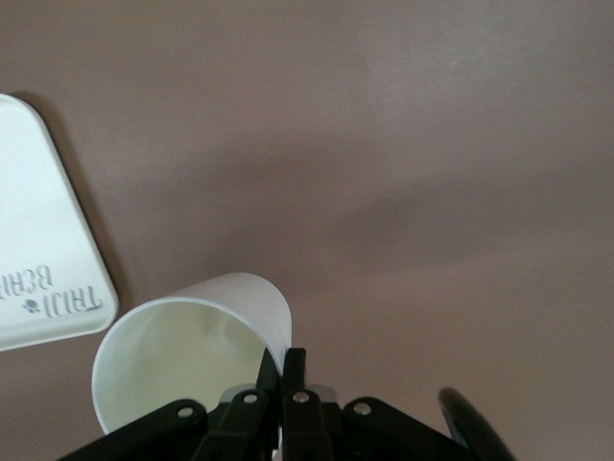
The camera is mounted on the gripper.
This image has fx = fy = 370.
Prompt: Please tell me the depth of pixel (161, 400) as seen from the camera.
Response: 17.2 centimeters

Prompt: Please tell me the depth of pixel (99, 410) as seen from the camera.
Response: 14.4 centimeters

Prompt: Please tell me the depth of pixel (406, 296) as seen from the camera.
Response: 32.4 centimeters

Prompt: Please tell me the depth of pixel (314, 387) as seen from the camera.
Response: 34.9 centimeters

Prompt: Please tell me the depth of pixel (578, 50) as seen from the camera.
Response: 26.0 centimeters

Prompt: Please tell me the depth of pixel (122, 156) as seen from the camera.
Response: 31.0 centimeters

